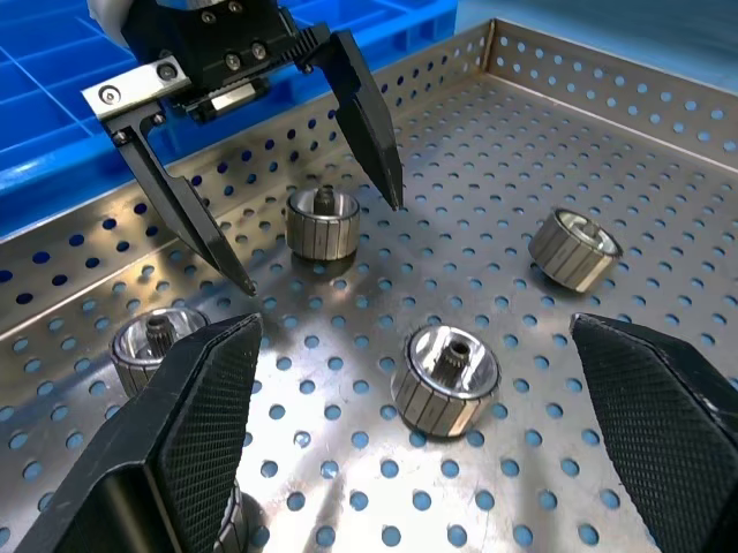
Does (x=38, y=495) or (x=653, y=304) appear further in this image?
(x=653, y=304)

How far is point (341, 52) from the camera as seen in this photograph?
0.188m

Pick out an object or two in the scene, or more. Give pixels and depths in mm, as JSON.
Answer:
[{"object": "roller", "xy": [449, 380], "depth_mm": 154}]

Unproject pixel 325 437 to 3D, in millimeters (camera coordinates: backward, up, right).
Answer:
(-165, -58, -14)

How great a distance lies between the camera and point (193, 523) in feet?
0.208

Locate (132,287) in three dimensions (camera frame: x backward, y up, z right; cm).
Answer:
(-21.2, -0.5, -11.0)

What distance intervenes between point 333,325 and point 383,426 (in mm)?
51

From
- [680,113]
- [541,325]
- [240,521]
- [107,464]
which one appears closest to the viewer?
[107,464]

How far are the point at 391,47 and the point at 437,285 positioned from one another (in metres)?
0.164

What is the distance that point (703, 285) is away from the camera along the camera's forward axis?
8.66 inches

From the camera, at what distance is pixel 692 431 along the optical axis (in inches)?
2.50

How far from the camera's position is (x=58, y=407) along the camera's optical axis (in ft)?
0.565

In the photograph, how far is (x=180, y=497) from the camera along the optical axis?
0.198ft

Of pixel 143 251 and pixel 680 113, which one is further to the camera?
pixel 680 113

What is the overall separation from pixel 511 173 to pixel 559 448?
0.173 meters

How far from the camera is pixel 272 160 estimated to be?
10.15 inches

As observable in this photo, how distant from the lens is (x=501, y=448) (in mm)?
164

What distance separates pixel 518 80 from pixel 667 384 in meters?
0.340
